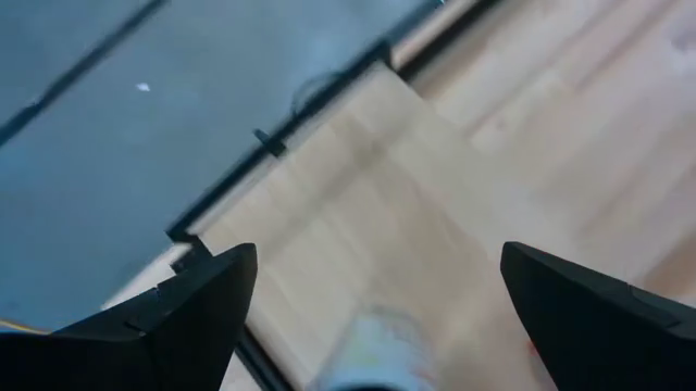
To line the gripper up with the pale canned beverage in its own frame, it must move 3.3 centimetres down.
